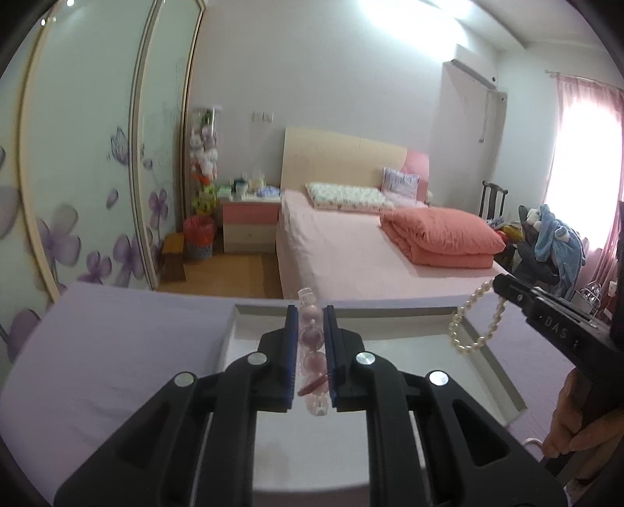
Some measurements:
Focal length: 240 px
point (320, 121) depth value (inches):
74
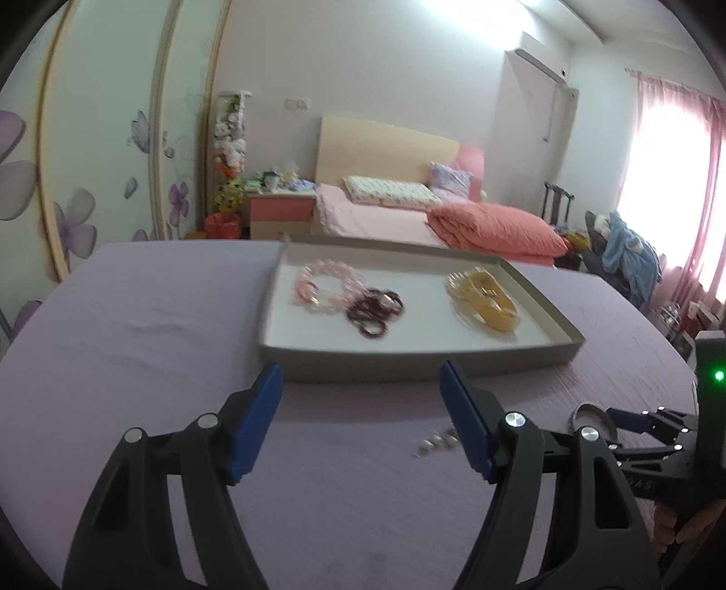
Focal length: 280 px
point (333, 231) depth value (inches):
54
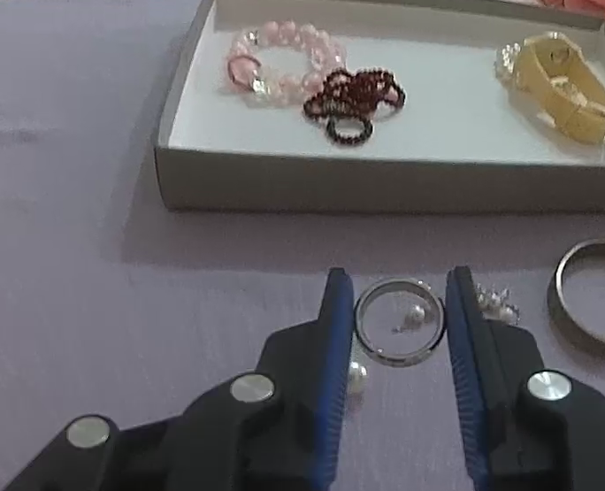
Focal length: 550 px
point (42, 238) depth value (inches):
9
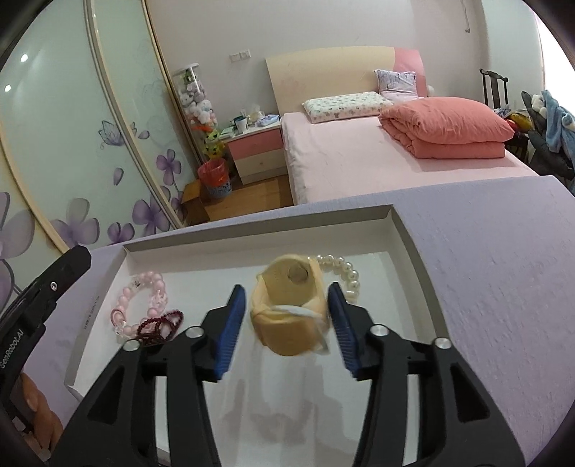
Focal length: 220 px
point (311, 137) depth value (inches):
50
